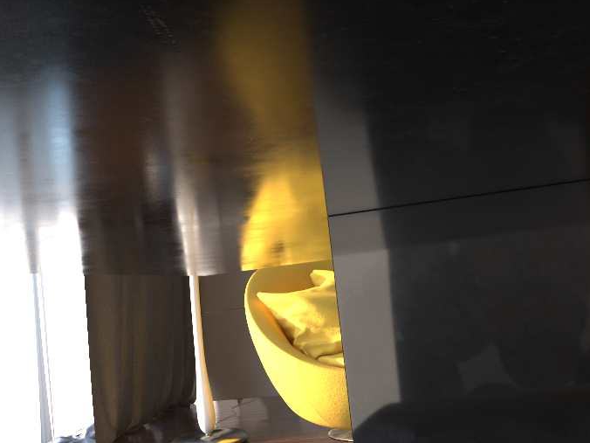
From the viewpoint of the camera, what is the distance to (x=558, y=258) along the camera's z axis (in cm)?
54

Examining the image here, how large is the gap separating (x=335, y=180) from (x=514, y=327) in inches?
8.3

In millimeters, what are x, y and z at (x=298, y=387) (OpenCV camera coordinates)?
(19, 728, 3400)

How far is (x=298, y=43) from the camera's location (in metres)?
0.20

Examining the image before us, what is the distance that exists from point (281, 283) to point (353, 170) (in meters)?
3.71

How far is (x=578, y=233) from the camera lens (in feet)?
1.77

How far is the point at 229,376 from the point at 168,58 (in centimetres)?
608

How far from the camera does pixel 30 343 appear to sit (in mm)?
4375

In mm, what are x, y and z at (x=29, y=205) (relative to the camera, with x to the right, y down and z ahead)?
(-133, -8, 405)

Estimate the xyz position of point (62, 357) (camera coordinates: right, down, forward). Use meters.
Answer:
(-1.37, 0.81, 4.75)

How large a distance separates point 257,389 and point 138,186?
580 cm

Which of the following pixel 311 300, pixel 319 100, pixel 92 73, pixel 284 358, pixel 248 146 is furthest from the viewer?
pixel 311 300

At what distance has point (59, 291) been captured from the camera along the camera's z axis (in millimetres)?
4794

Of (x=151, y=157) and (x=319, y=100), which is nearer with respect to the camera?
(x=319, y=100)

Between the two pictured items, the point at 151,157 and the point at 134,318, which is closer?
the point at 151,157

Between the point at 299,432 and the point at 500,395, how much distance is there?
3.68 m

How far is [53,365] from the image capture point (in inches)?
182

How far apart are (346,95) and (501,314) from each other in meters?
0.35

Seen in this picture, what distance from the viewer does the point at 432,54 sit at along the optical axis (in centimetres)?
22

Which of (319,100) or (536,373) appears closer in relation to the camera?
(319,100)

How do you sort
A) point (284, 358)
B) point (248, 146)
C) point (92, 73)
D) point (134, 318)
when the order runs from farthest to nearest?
point (134, 318) → point (284, 358) → point (248, 146) → point (92, 73)

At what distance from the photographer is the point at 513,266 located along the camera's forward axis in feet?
1.81

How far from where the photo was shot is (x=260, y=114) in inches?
10.5
